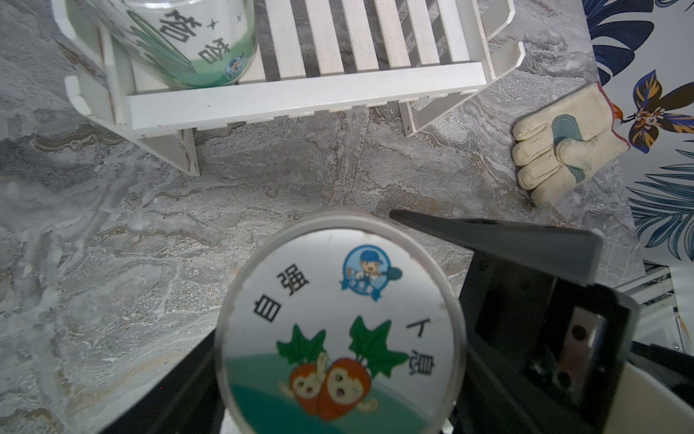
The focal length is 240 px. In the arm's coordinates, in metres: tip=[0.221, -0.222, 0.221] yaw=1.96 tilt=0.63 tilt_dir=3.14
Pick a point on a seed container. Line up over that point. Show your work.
Seed container: pixel (339, 323)
Going straight down, the gripper lands at: (342, 341)
Gap right in the image ≈ -0.007 m
Gap up in the image ≈ 0.013 m
Image right, in the arm's axes = (cos(yaw), sin(yaw)) = (cos(1.96), sin(1.96)) = (-0.379, 0.925)
Image up, in the arm's axes = (-sin(yaw), cos(yaw)) = (-0.925, -0.379)
Move = gap right × image right + gap up × image up = -0.007 × (-0.379, 0.925) + 0.013 × (-0.925, -0.379) = (-0.009, -0.011) m
Target = tip + move = (0.221, -0.222) + (-0.009, -0.011) = (0.212, -0.233) m
Length of the move = √((-0.009)² + (-0.011)²) = 0.014 m
Lined up before moving (within 0.02 m)? 0.014 < 0.02, so yes
